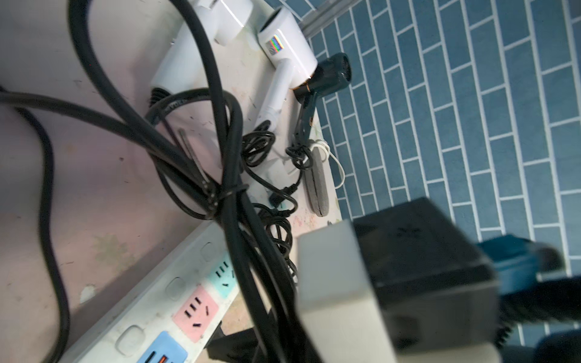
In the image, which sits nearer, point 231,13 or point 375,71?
point 231,13

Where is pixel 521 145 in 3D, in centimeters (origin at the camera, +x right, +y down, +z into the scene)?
(48.4, -9.5, 41.4)

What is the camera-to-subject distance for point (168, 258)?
0.628 ft

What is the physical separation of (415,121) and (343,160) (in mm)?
198

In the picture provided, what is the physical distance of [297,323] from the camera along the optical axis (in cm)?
7.8

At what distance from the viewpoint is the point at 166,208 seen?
0.206m

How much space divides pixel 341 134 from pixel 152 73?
0.497 m

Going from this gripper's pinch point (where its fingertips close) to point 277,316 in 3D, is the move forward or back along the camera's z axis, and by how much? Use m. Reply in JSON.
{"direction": "back", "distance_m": 0.017}

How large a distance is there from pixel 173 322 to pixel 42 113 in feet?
0.581

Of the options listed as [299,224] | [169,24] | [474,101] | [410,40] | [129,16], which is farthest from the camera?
[410,40]

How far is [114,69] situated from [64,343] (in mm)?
209

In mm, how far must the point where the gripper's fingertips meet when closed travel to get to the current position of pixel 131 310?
129

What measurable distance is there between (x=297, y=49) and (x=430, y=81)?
332 mm

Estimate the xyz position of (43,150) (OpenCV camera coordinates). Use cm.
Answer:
(-17.1, -3.0, 14.5)

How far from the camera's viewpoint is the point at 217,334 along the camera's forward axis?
20.6cm

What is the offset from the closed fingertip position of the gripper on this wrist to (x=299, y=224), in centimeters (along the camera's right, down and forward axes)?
(3.1, 0.4, 30.2)

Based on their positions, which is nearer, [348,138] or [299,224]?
[299,224]

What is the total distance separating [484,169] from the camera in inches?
17.76

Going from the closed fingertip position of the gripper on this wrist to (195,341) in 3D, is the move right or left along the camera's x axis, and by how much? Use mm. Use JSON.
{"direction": "left", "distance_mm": 78}

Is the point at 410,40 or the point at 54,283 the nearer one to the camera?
the point at 54,283

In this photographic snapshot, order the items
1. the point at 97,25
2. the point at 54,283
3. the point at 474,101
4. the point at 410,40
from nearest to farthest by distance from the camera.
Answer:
the point at 54,283 → the point at 97,25 → the point at 474,101 → the point at 410,40

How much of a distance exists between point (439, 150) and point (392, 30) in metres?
0.291

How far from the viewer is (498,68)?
0.409 m

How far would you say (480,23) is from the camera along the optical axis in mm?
410

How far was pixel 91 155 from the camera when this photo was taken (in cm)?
16.6

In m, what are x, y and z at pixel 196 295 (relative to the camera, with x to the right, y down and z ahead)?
(-0.081, 0.087, 0.188)

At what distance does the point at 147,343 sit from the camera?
0.153 metres
